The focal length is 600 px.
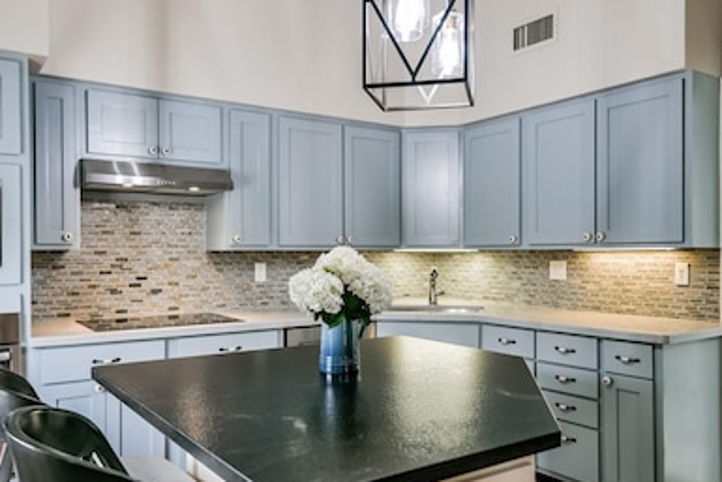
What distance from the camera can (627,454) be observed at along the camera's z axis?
2.91 m

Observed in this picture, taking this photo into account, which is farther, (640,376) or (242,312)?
(242,312)

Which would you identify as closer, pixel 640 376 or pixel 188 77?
pixel 640 376

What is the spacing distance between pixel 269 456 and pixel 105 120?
2.63 meters

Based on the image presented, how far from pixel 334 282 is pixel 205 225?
232 cm

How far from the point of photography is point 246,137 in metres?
3.65

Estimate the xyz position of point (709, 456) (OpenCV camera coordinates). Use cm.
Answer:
(173, 107, 300)

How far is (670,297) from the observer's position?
133 inches

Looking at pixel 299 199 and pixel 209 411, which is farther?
pixel 299 199

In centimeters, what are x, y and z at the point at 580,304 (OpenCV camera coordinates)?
(140, 41, 385)

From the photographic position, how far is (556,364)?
10.6 ft

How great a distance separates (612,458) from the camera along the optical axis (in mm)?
2984

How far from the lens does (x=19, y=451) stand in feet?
2.95

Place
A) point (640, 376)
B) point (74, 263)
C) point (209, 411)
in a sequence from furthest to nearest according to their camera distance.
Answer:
point (74, 263) > point (640, 376) > point (209, 411)

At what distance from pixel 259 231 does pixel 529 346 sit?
5.64 feet

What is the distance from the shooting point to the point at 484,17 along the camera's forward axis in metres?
4.24

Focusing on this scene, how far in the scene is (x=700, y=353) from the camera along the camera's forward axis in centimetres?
295

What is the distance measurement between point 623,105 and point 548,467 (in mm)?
2025

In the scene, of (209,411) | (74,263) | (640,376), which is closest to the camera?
(209,411)

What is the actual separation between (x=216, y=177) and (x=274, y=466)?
102 inches

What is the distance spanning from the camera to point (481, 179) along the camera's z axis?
4.12 m

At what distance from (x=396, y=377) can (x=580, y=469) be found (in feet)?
6.10

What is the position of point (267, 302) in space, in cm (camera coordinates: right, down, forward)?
(-63, 42, 403)
